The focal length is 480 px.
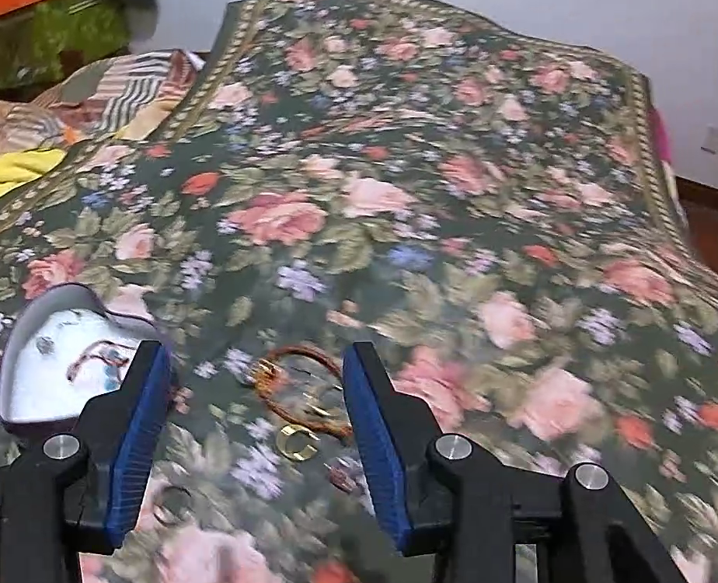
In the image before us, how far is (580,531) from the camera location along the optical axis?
0.217 ft

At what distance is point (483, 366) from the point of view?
0.269 meters

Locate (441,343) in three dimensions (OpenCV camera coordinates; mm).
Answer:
(49, 30, 279)

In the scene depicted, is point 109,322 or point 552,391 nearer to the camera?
point 552,391

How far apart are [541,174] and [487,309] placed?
14.91 inches

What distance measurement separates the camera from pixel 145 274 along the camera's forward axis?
306 millimetres

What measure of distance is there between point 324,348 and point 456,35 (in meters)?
0.668

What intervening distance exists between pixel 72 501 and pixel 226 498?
0.565 ft

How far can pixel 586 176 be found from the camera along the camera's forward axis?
60.4cm

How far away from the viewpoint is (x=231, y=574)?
0.616 feet

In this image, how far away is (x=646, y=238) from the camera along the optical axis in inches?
18.87

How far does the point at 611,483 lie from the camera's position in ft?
0.254

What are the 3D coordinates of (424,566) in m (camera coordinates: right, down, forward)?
(0.033, 0.114, 0.177)

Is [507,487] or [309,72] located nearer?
[507,487]

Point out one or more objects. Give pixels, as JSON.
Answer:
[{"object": "orange beaded bracelet", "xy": [301, 384]}, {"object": "gold ring", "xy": [296, 440]}]

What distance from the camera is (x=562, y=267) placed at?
1.029 feet

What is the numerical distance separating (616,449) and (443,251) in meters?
0.167

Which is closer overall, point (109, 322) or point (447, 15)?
point (109, 322)
